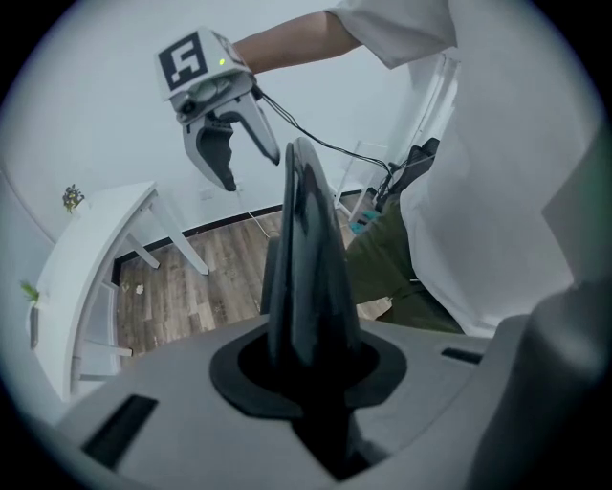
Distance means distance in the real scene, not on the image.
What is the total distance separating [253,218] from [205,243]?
0.525m

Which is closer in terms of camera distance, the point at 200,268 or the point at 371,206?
the point at 200,268

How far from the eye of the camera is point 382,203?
1119 mm

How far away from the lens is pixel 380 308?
104.8cm

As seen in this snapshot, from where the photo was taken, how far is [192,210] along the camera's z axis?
1010mm

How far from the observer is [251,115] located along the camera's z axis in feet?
0.403

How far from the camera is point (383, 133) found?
53.04 inches

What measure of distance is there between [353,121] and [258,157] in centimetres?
95.6

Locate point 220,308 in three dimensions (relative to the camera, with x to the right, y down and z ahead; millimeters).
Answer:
(-587, 454, 862)

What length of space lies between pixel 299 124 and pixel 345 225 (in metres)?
1.072

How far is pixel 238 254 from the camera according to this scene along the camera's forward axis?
114.3 cm

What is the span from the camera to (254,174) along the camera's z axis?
1.097 m

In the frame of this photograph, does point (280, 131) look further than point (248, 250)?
No

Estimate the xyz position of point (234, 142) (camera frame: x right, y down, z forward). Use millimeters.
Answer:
(-487, -697, 818)

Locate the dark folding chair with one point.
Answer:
(307, 250)

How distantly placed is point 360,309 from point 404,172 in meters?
1.340

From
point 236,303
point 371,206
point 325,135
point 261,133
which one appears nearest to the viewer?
point 261,133

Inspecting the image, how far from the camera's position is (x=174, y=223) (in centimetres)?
60.1
